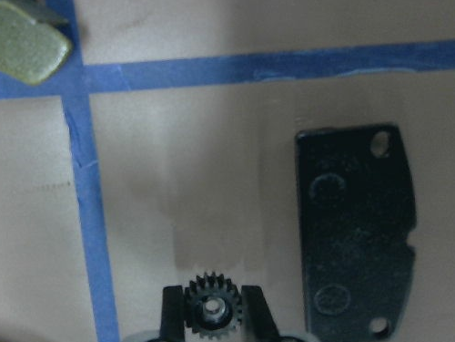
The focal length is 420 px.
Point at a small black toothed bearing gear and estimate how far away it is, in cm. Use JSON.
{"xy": [214, 311], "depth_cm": 15.1}
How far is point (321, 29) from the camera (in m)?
0.143
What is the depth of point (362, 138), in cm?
14.5
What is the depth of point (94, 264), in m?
0.174
